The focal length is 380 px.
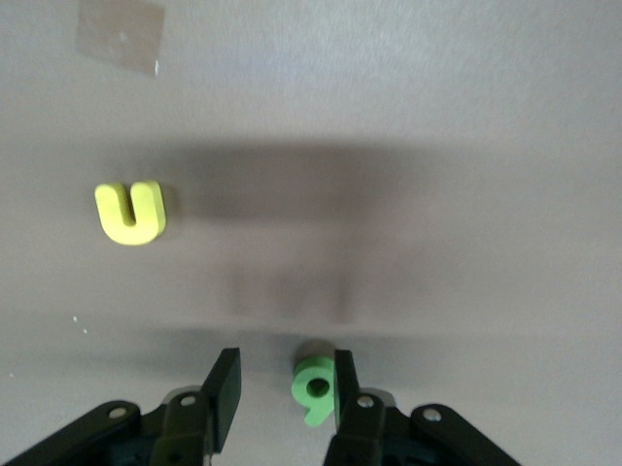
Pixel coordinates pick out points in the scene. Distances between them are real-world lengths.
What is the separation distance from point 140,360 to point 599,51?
0.734 ft

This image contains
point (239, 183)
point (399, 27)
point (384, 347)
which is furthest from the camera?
point (384, 347)

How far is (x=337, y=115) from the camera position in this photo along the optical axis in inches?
5.44

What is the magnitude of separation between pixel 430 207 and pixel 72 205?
146 mm

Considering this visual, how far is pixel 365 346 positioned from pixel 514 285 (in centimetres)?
6.8

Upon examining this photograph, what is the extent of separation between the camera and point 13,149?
14.8 centimetres

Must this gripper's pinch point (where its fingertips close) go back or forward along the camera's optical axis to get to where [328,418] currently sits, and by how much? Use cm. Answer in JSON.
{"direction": "forward", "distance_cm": 2.0}

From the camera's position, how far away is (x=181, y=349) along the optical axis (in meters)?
0.175

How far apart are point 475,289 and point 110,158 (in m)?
0.158

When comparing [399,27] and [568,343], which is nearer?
[399,27]

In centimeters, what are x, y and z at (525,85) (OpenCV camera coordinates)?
(7.5, -5.3, 13.2)

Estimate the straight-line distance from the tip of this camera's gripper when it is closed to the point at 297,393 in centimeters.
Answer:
1.4

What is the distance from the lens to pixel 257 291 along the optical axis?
163 millimetres

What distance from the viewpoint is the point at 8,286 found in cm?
16.9

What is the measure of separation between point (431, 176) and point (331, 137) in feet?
0.134

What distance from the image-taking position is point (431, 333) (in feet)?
0.544

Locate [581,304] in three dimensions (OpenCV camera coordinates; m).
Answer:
(0.113, 0.030, 0.158)

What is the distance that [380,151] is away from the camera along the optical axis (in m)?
0.142

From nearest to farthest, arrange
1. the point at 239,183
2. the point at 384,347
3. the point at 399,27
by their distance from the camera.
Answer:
the point at 399,27 → the point at 239,183 → the point at 384,347

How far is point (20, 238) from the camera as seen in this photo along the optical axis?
16.1 cm

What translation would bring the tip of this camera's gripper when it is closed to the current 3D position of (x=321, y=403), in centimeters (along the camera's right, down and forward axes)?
(1.4, 1.7, 0.7)

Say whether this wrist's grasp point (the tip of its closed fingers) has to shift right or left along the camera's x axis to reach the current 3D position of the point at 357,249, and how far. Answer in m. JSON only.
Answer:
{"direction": "right", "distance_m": 0.029}

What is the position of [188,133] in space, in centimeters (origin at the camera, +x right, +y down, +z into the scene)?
(-4.8, -3.9, 14.3)

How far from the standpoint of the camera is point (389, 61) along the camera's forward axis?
0.432 ft

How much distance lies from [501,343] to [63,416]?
8.61 inches

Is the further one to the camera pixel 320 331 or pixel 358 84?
pixel 320 331
